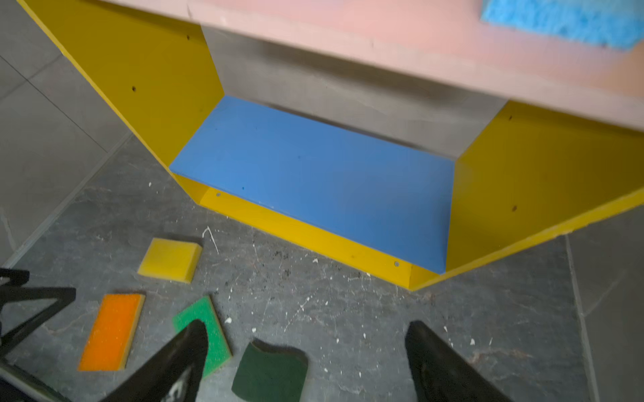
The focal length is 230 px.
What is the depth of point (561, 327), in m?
0.420
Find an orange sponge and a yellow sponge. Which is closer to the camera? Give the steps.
Orange sponge: at (106, 352), depth ≈ 39.2 cm
Yellow sponge: at (171, 258), depth ≈ 45.3 cm
Compare the depths: 39.2 < 45.3
Closer to the camera: orange sponge
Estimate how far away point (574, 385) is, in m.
0.381
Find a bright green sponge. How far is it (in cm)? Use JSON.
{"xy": [202, 310], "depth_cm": 41.9}
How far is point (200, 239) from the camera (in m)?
0.502
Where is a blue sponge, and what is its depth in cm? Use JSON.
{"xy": [555, 14], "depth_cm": 11.9}
